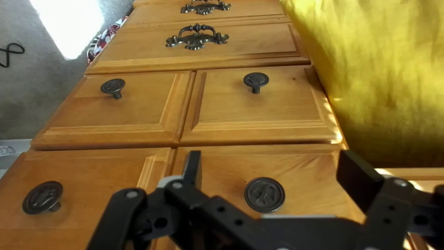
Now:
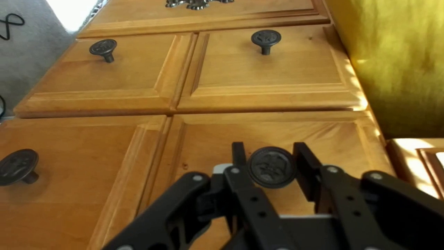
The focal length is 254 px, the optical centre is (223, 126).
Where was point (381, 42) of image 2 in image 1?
[352, 85]
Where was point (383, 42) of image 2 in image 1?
[353, 85]
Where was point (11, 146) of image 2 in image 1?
[32, 177]
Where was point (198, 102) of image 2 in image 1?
[199, 136]
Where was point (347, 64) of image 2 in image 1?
[325, 102]
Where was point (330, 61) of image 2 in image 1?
[310, 99]
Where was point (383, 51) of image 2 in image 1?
[354, 92]
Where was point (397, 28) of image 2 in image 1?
[364, 75]
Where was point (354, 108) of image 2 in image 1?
[332, 141]
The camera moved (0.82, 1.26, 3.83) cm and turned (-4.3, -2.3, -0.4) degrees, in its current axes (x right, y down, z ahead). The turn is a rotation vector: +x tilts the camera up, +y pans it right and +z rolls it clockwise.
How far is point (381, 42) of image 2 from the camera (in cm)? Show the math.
Match in image 1: (352, 85)
Lens distortion: small
Corrected for the turn = (352, 85) rotated by (4.3, 2.3, 0.4) degrees = (368, 65)
Parallax in y = 65 - 42 = 23 px
Pixels from centre = 65 - 126 = -61 px
Depth = (focal length × move down - pixels from centre × move ahead) / parallax = (254 × 1.26 - (-61) × 3.83) / 23 = (320.04 - (-233.63)) / 23 = 553.67 / 23 = 24.1 cm
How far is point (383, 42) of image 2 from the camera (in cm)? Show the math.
Match in image 1: (353, 85)
Lens distortion: small
Corrected for the turn = (353, 85) rotated by (4.3, 2.3, 0.4) degrees = (369, 65)
Parallax in y = 65 - 42 = 23 px
Pixels from centre = 65 - 126 = -61 px
Depth = (focal length × move down - pixels from centre × move ahead) / parallax = (254 × 1.26 - (-61) × 3.83) / 23 = (320.04 - (-233.63)) / 23 = 553.67 / 23 = 24.1 cm
